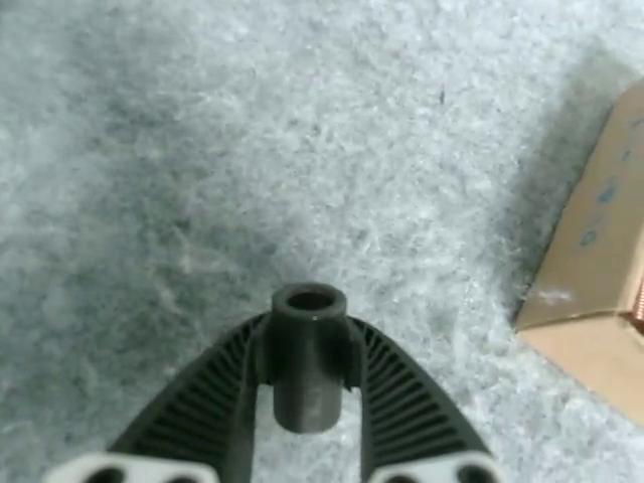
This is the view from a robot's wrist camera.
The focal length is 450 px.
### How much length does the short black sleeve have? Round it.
about 0.04 m

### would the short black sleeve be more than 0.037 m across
nope

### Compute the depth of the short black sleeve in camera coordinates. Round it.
about 0.11 m

